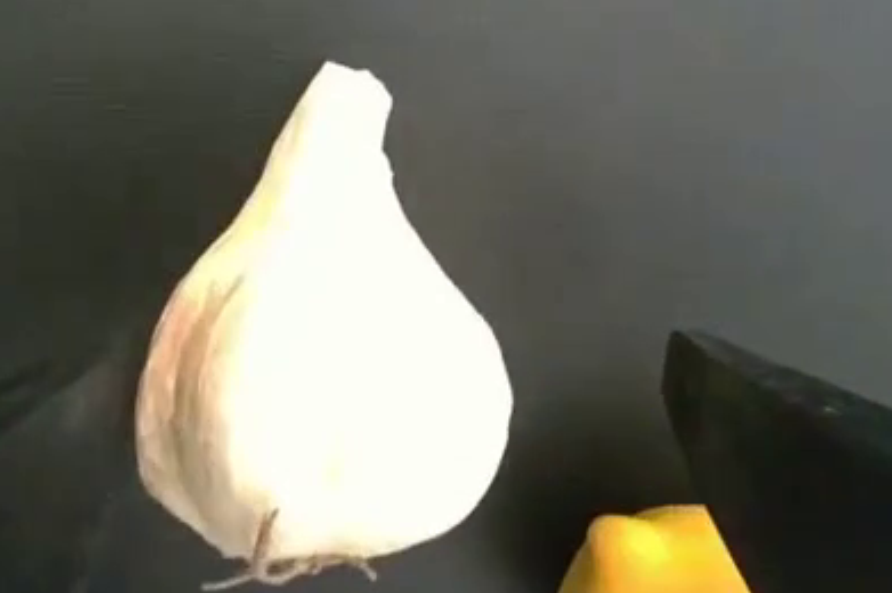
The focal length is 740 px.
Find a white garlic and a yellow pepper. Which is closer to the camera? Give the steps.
White garlic: pixel (327, 391), depth ≈ 8.6 cm
Yellow pepper: pixel (651, 582), depth ≈ 11.0 cm
Depths: 8.6 < 11.0
Closer to the camera: white garlic
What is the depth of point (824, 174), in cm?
12.1
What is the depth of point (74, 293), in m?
0.12
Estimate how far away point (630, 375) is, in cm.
12.8
